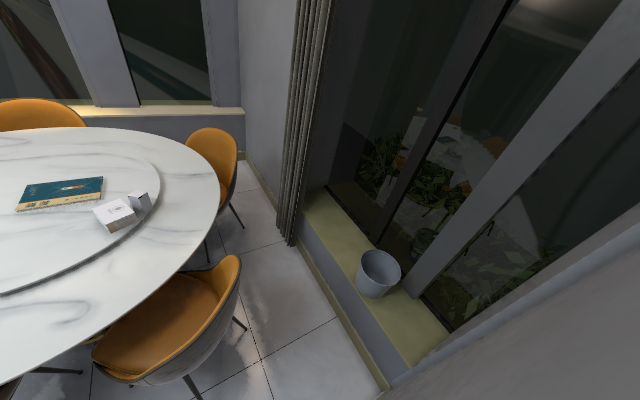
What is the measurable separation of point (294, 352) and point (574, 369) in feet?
4.752

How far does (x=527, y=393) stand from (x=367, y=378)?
4.567 ft

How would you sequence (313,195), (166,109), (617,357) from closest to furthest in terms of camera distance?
(617,357), (313,195), (166,109)

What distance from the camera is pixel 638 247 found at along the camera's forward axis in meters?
0.440

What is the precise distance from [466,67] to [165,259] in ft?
4.708

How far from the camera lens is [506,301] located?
2.594 ft

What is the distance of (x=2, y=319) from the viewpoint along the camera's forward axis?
676 millimetres

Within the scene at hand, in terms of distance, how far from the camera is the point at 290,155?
1.533 metres

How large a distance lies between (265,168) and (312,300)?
1352mm

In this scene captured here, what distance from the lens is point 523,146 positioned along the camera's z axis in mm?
774

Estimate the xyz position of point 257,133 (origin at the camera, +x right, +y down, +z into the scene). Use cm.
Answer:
(-64.0, -68.1, 231.5)

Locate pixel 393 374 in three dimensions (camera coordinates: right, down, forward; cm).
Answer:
(39.4, 93.6, 121.3)

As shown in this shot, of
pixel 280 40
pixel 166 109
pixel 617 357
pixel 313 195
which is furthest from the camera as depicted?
pixel 166 109

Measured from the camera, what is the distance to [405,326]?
1221 mm

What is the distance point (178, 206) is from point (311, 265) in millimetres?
1055

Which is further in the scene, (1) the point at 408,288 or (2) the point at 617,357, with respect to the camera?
(1) the point at 408,288

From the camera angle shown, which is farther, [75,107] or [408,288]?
[75,107]

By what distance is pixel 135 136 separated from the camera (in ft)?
5.006

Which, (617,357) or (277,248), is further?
(277,248)

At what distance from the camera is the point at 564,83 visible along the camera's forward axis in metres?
0.666

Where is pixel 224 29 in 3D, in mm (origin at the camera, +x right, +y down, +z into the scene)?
(-888, -1586, 2103)

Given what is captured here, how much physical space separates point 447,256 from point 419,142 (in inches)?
22.84

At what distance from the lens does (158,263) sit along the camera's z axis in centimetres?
89.3
